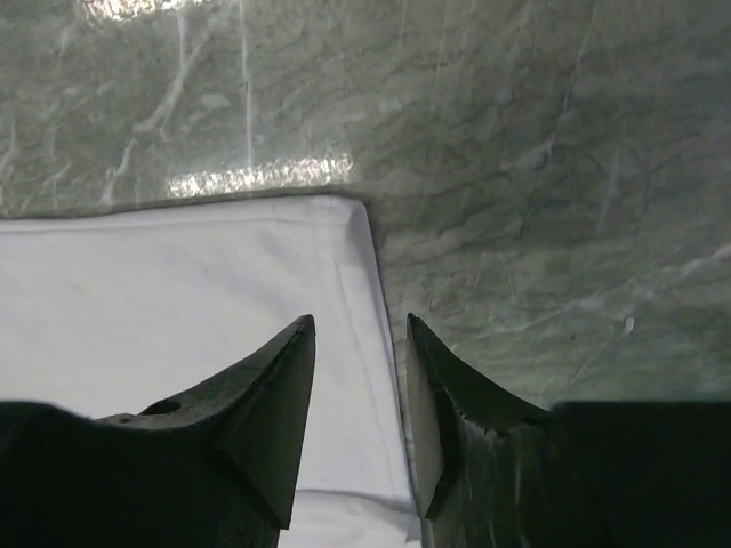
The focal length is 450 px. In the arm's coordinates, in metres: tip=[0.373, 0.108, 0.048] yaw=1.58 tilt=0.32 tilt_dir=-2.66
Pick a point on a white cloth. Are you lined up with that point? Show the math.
White cloth: pixel (126, 307)
Where the gripper would land: (375, 269)
Offset right in the image ≈ -0.119 m
Offset up in the image ≈ -0.032 m
Image right, in the arm's axes = (cos(yaw), sin(yaw)) = (cos(1.58), sin(1.58)) = (-0.009, 1.000)
Image up, in the arm's axes = (-sin(yaw), cos(yaw)) = (-1.000, -0.009)
Move = offset right × image right + offset up × image up = -0.119 × (-0.009, 1.000) + (-0.032) × (-1.000, -0.009) = (0.033, -0.119) m
New position = tip + move = (0.373, 0.108) + (0.033, -0.119) = (0.406, -0.011) m
Length of the move = √(0.033² + (-0.119)²) = 0.123 m
Lined up (within 0.02 m)? 0.123 ≥ 0.02, so no
